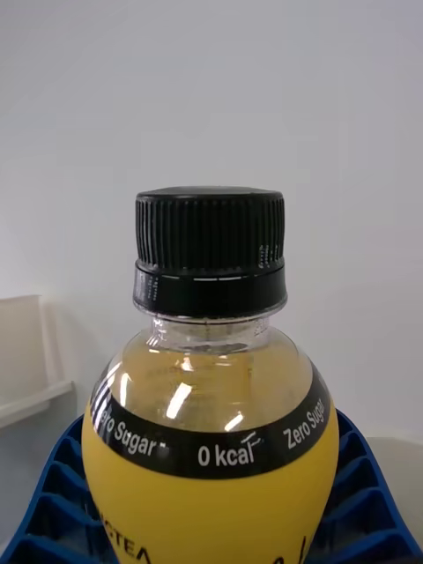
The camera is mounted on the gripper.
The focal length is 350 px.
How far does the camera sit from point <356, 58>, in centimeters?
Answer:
32.9 centimeters.
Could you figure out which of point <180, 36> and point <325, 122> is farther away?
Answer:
Point <180, 36>.
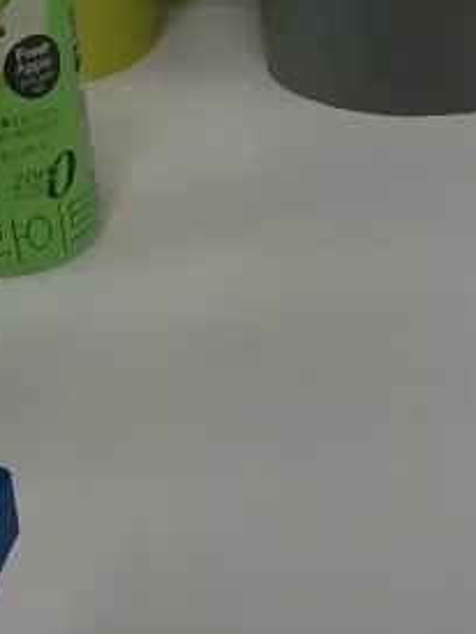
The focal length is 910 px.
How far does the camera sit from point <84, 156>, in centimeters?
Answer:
33.9 centimeters.
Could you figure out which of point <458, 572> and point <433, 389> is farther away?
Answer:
Point <433, 389>.
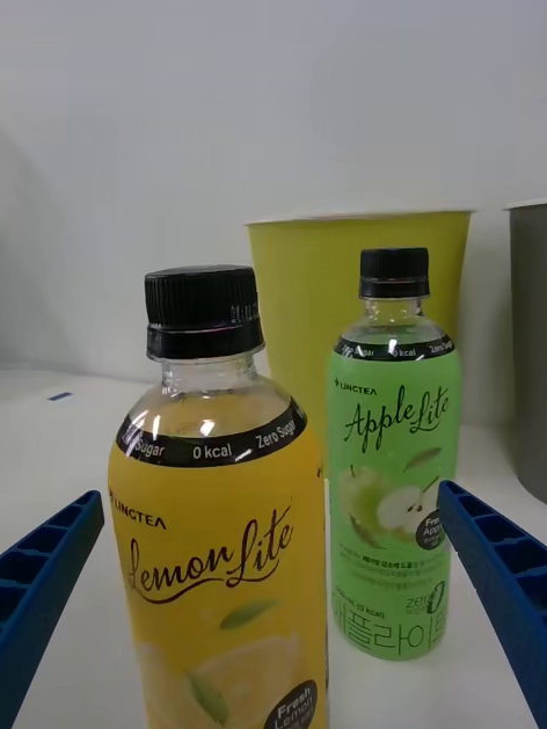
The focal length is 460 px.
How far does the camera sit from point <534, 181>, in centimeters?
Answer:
41.9 centimeters.
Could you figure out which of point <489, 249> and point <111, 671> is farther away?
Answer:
Point <489, 249>.
